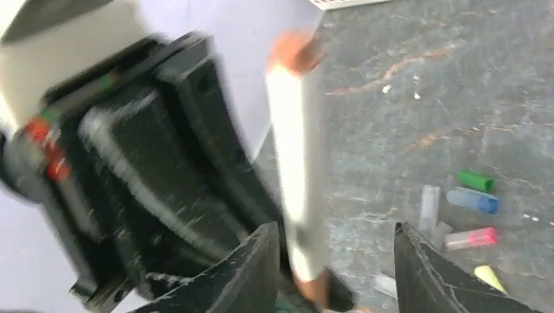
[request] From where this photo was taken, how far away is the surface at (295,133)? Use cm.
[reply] 12.3 centimeters
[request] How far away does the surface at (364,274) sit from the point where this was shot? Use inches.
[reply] 16.4 inches
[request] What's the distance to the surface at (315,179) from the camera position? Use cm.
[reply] 13.4 centimeters
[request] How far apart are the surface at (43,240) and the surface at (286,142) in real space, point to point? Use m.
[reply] 0.569 meters
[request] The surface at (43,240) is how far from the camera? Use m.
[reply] 0.605 meters
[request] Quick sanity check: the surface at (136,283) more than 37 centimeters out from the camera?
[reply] No
